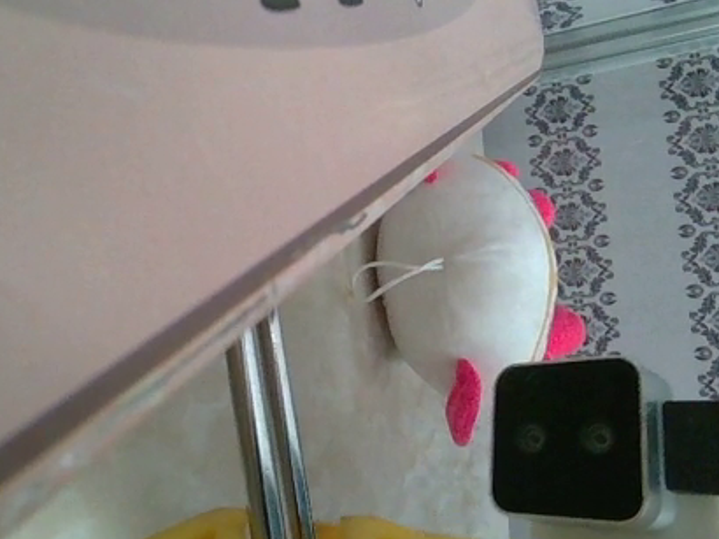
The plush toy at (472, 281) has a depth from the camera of 29.9 centimetres.
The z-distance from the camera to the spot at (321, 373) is 27.0 centimetres.
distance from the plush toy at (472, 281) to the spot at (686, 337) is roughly 45.9 centimetres
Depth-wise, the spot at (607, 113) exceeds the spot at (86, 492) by 60.4 centimetres.
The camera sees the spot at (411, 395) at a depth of 37.9 centimetres.
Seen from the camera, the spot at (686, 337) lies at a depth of 67.3 centimetres.
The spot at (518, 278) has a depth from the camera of 30.3 centimetres.
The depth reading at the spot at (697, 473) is 17.0 centimetres.
